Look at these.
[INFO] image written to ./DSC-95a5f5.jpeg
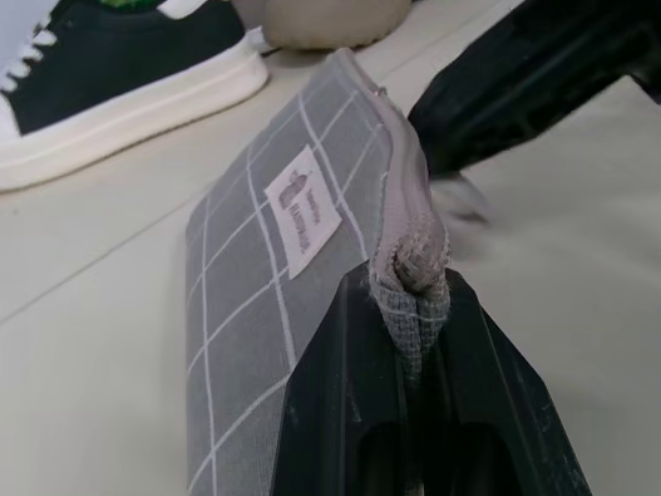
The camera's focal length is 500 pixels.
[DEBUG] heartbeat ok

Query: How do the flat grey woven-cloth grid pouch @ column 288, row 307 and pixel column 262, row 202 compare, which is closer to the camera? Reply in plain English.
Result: Weighing the flat grey woven-cloth grid pouch @ column 288, row 307 against pixel column 262, row 202 for camera distance, the nearer is the flat grey woven-cloth grid pouch @ column 288, row 307.
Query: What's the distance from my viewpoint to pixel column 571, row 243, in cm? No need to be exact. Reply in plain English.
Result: The camera's distance to pixel column 571, row 243 comes out to 18 cm.
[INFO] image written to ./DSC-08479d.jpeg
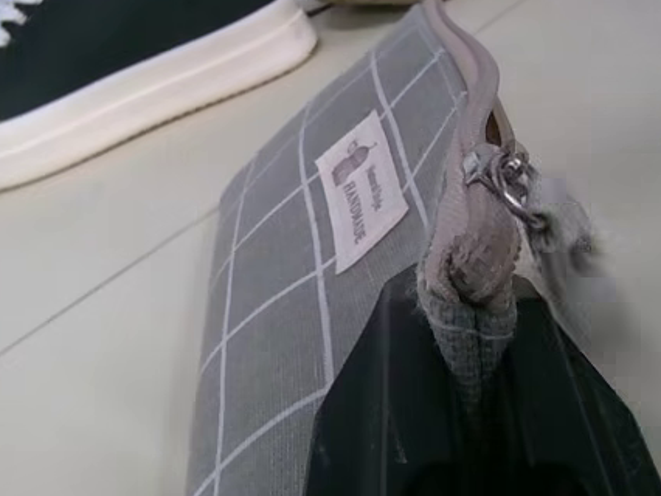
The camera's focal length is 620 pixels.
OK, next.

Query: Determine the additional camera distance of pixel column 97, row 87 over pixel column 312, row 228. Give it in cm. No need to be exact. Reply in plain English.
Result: The extra depth of pixel column 97, row 87 over pixel column 312, row 228 is 20 cm.
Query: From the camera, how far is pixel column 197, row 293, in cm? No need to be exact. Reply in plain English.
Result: As far as I can tell, pixel column 197, row 293 is 23 cm from the camera.
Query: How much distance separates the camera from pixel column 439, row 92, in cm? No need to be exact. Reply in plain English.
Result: Seen from the camera, pixel column 439, row 92 lies at a depth of 14 cm.
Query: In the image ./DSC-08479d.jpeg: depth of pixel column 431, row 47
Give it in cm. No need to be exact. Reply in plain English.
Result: Pixel column 431, row 47 lies at roughly 16 cm from the camera.
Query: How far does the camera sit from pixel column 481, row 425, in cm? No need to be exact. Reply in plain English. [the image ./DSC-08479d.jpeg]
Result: Pixel column 481, row 425 appears at a camera distance of 7 cm.
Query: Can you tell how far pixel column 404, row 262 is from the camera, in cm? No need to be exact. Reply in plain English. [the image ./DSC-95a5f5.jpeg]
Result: The depth of pixel column 404, row 262 is 7 cm.
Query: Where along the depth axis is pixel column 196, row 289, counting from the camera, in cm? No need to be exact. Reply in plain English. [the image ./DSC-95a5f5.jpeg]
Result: The camera sees pixel column 196, row 289 at a depth of 20 cm.
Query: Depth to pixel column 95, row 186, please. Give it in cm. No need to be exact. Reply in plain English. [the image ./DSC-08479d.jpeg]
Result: As far as I can tell, pixel column 95, row 186 is 35 cm from the camera.
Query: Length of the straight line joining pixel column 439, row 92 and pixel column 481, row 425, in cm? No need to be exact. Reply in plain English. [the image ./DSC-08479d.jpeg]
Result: From pixel column 439, row 92 to pixel column 481, row 425 it is 9 cm.
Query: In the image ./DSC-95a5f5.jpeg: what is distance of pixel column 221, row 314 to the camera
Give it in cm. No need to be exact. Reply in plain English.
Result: Pixel column 221, row 314 appears at a camera distance of 17 cm.
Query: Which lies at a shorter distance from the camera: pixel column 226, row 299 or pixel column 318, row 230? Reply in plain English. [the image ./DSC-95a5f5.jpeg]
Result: Measured from the camera, the closer of pixel column 226, row 299 and pixel column 318, row 230 is pixel column 318, row 230.
